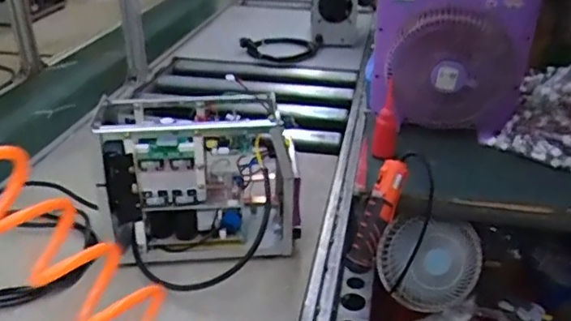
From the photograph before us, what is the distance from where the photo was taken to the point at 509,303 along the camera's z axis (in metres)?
1.288

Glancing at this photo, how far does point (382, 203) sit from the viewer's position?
92.6cm

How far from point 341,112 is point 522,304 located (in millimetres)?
649

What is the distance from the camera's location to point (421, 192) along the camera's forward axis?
1005 millimetres

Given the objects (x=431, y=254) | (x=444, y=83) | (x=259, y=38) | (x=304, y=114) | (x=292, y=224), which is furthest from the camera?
(x=259, y=38)

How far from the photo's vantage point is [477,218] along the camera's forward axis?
1.101 meters

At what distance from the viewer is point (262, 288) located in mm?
866

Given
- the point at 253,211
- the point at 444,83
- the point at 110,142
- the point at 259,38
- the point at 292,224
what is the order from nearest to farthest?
1. the point at 110,142
2. the point at 292,224
3. the point at 253,211
4. the point at 444,83
5. the point at 259,38

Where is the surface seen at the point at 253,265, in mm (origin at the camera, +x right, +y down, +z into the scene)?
(-52, 169, 910)

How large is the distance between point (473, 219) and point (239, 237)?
0.470 meters

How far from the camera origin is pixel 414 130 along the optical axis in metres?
1.244

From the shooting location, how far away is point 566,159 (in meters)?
1.082

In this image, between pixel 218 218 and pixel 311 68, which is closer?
pixel 218 218

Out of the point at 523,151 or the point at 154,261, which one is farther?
the point at 523,151

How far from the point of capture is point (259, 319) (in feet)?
2.654

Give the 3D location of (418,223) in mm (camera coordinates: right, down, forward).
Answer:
(270, 127, 1143)

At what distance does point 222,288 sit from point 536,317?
2.640ft

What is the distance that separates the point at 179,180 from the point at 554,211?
64.1 cm

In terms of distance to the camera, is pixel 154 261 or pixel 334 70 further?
pixel 334 70

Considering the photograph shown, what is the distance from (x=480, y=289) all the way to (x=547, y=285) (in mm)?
165

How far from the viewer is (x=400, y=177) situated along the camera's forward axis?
36.50 inches

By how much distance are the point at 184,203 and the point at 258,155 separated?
146 mm

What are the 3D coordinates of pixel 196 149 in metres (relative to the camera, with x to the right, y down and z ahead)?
(-0.133, -0.016, 0.844)
